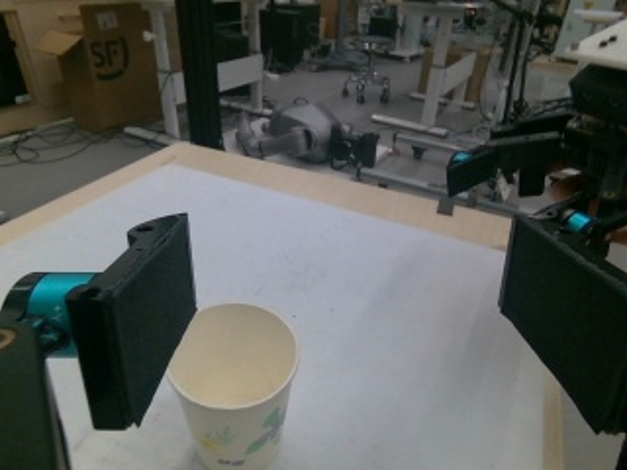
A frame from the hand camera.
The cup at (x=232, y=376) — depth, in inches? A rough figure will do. 10 inches
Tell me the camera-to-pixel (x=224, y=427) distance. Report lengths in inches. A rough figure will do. 8 inches
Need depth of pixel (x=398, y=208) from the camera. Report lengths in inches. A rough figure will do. 22 inches
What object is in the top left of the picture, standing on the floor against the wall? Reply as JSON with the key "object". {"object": "cardboard box"}
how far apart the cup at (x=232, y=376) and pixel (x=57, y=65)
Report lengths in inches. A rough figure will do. 112 inches
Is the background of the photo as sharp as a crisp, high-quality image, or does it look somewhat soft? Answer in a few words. Somewhat soft
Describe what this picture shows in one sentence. A gripper's two dark jaws are open over a white-topped table with a patterned paper cup on it, in a cluttered workshop or lab with robotic equipment, a cardboard box and a stool in the background.
